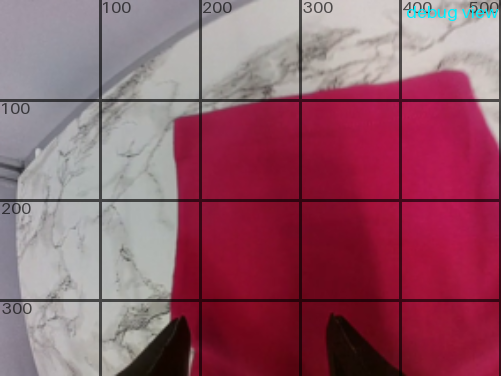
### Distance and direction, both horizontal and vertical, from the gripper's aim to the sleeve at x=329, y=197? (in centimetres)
right: 3.2; up: 3.7

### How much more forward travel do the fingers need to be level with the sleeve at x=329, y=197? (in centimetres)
4.2

